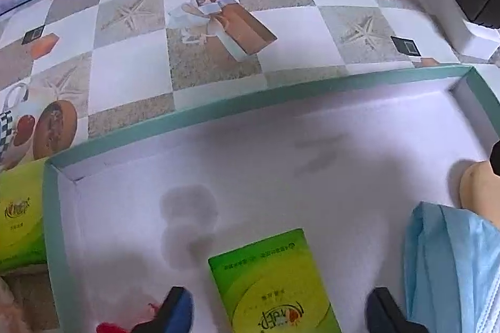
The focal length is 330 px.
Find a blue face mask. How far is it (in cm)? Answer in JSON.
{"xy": [455, 264], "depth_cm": 14.3}
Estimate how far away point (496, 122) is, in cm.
19.3
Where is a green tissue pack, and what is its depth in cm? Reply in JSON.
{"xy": [279, 307], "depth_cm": 13.8}
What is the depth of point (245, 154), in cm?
18.6
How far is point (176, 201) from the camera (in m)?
0.174
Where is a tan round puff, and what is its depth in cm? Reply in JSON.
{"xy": [490, 195], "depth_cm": 17.5}
